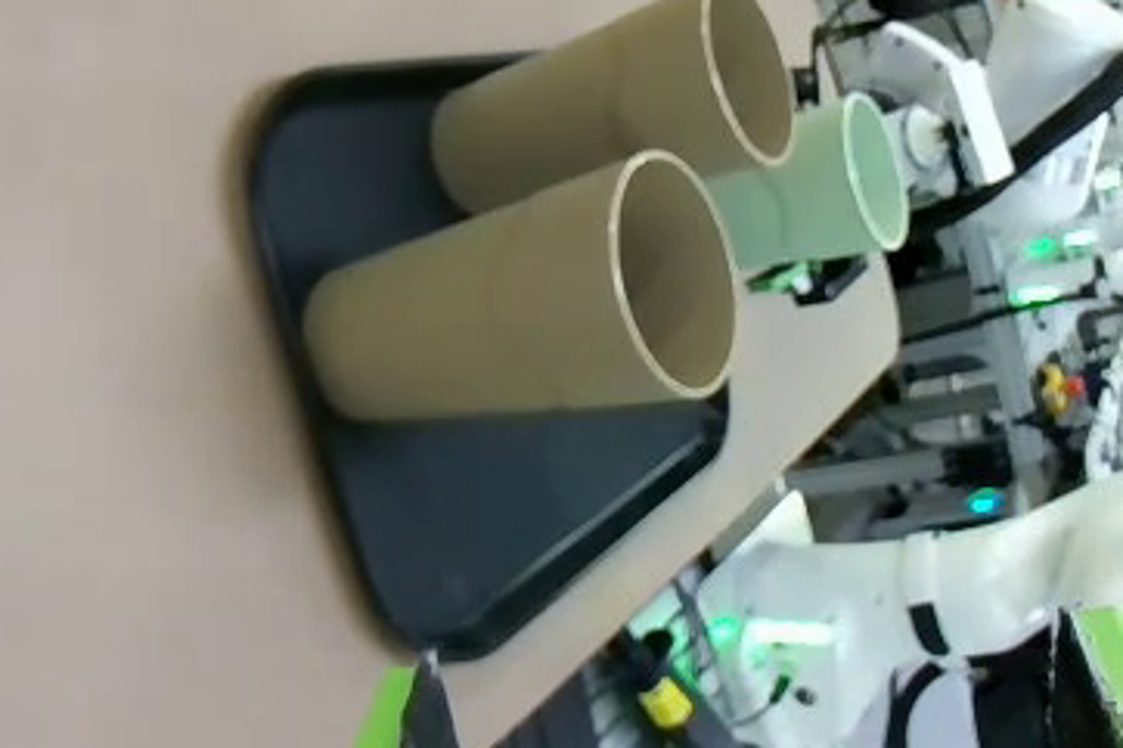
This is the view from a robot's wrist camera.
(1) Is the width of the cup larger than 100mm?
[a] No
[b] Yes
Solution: [a] No
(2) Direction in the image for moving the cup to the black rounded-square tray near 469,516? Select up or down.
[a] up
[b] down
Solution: [b] down
